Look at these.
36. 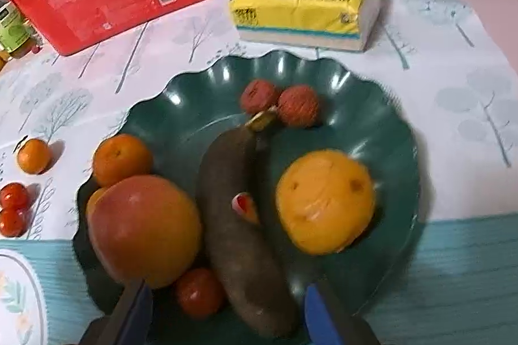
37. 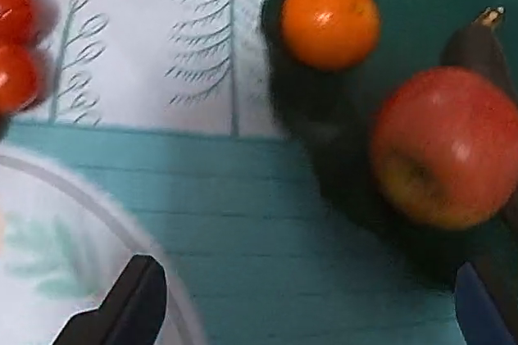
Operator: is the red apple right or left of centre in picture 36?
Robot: left
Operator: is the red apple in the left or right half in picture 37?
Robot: right
